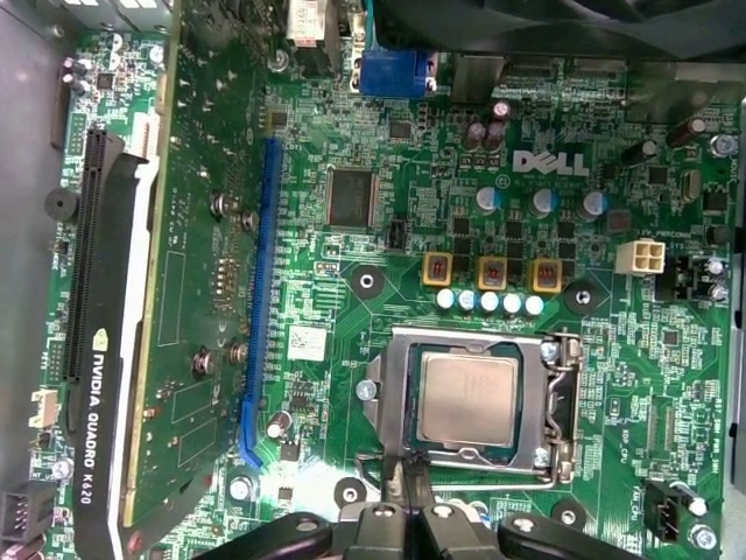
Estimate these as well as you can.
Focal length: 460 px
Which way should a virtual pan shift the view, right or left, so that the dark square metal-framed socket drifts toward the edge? left
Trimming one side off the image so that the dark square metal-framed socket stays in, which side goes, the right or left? left
